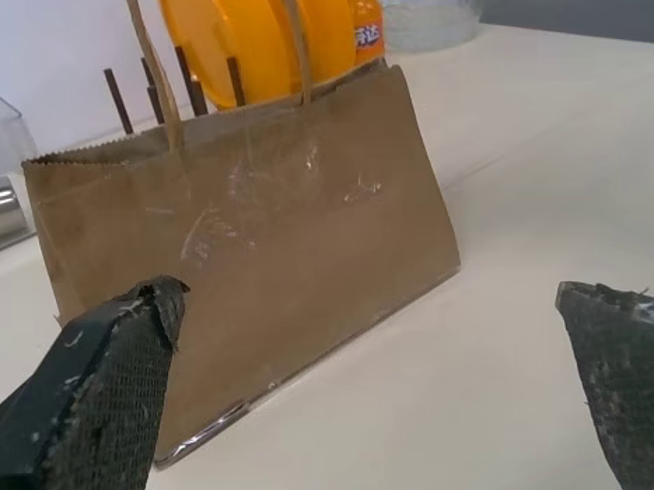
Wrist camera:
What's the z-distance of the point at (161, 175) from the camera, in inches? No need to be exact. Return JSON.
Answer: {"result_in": 9}
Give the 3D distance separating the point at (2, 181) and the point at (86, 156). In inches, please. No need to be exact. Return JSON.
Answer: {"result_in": 11}
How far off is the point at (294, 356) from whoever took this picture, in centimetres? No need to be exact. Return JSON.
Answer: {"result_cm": 27}
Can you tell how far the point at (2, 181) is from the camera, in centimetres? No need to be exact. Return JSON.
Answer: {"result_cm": 44}
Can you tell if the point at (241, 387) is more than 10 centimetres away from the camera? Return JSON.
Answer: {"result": true}
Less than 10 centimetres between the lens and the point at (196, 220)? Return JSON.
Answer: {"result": false}
